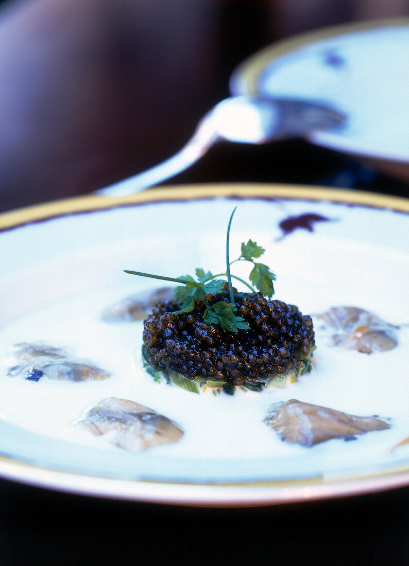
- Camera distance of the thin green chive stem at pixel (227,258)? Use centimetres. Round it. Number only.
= 40
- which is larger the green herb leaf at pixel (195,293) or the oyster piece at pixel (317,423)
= oyster piece
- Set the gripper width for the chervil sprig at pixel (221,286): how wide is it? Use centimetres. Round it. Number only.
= 4
